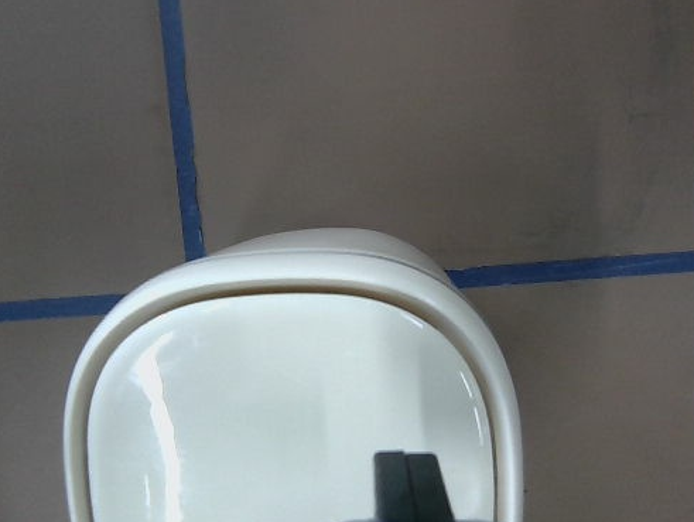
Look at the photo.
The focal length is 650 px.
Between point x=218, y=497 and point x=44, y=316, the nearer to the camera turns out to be point x=218, y=497.
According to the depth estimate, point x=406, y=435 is 17.3cm from the camera.
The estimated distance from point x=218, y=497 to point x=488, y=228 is 16.9cm.
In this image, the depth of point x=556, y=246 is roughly 29.2cm.
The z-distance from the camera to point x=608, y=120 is 28.2cm.
